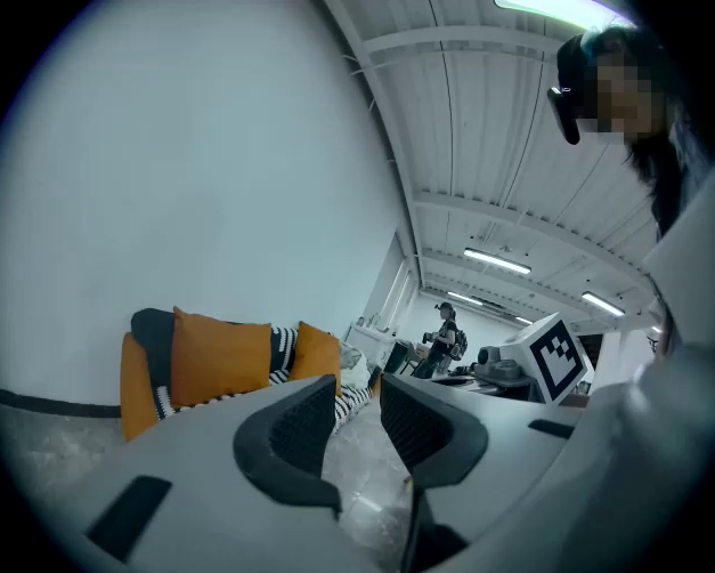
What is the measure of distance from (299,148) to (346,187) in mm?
530

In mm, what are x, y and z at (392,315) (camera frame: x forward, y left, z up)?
(3955, -826, -682)

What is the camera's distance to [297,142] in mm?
830

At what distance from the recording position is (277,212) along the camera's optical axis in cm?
90.8

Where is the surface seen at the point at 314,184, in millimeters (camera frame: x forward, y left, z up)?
(1058, 293, 693)

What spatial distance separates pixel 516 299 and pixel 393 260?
361.9 centimetres

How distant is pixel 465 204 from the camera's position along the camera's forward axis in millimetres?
1930

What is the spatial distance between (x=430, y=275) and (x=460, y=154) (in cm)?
364.4

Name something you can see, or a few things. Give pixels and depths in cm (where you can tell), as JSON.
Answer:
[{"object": "large pillow", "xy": [218, 356], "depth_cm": 56.9}, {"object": "person", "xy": [445, 339]}]

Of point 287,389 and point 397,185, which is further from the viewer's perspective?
point 397,185

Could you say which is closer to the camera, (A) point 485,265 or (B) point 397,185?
(B) point 397,185

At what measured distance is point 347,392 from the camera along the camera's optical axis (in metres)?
1.109

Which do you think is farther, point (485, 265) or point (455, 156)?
point (485, 265)

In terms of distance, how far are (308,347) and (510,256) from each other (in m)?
3.468

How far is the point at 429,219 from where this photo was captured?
2.724 metres

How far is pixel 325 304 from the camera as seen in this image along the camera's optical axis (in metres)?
1.536

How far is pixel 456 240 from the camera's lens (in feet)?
9.484

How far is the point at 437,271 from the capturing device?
14.499 feet
